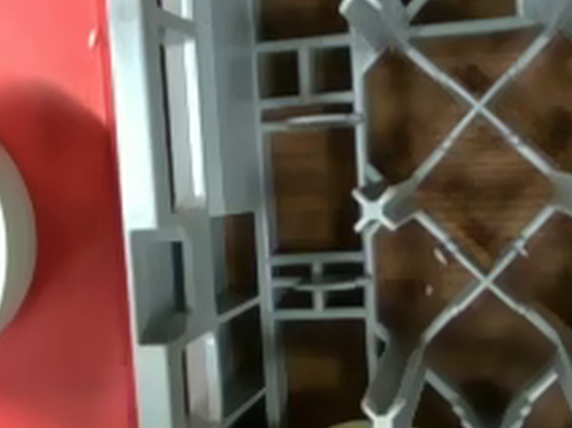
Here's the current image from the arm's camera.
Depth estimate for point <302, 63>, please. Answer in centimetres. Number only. 29.4
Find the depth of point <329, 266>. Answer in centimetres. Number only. 30.1
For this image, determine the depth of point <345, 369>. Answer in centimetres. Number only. 30.6
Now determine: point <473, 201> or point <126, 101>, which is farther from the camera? point <473, 201>
